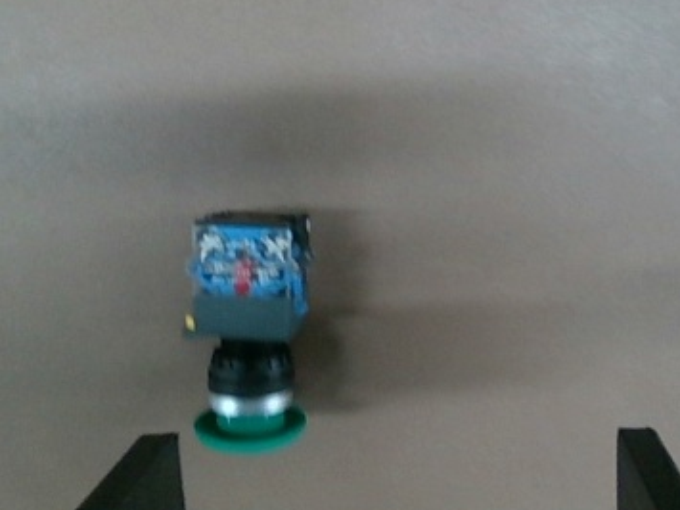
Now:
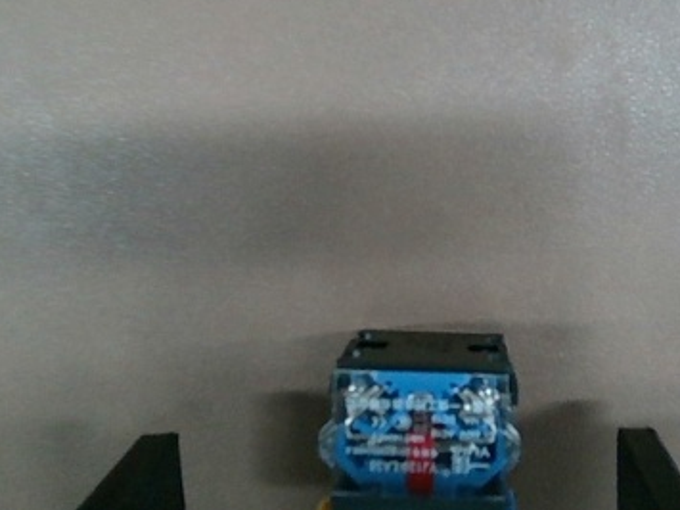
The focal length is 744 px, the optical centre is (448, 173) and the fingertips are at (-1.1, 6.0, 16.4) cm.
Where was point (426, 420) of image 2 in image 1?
[244, 255]
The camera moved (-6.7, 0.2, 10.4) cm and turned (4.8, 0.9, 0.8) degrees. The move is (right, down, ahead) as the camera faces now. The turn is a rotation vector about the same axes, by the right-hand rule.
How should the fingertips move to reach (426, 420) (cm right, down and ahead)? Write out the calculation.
Same point in image 1: (244, 255)
Lens distortion: small
Without the rotation = (244, 255) rotated by (-4.8, -0.9, -0.8) degrees = (230, 322)
Disparity in x = 230 - 426 = -196 px
Pixels from centre = 230 - 448 = -218 px
Depth = (focal length · move right - pixels from centre · move ahead) / disparity = (744 · (-6.7) - (-218) · 10.4) / (-196) = (-4984.8 - (-2267.2)) / (-196) = -2717.6 / (-196) = 13.9 cm
Right of the camera = (x - centre x) · depth / focal length = (426 - 448) · 13.9 / 744 = -0.4 cm
Down from the camera = (y - centre y) · depth / focal length = (420 - 173) · 13.9 / 744 = 4.6 cm
From the fingertips = (right, down, depth) - fingertips = (-0.4, 4.6, 13.9) - (-1.1, 6.0, 16.4) = (0.7, -1.4, -2.5) cm
Between the fingers? maybe
